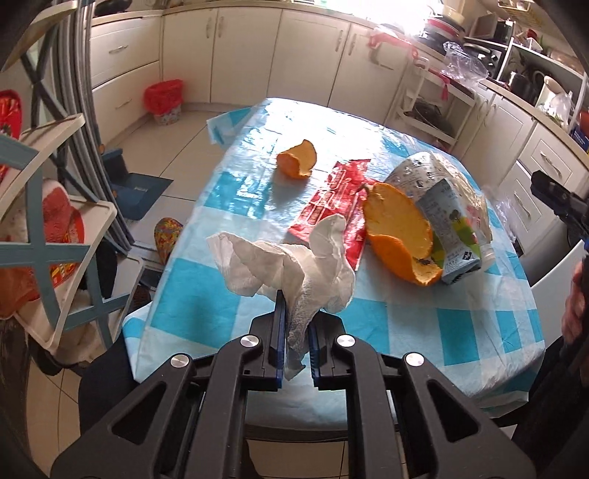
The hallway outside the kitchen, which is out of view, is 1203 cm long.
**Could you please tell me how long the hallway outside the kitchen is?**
1203 cm

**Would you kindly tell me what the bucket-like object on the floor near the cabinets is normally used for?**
It is normally used for holding rubbish.

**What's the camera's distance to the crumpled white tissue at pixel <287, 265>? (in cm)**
11.6 cm.

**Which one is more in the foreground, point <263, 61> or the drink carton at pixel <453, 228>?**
The drink carton at pixel <453, 228>.

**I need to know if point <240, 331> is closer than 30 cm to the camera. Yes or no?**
Yes.

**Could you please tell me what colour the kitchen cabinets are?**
White or cream

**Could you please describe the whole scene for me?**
A black gripper is holding a crumpled white tissue over a table in a kitchen. The table has a blue and white checked cover, with orange peels, a red wrapper, a small carton and a crumpled silvery item on it. Pale cabinets and drawers line the room behind it.

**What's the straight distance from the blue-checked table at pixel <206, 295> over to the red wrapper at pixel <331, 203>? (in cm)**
14.4 cm.

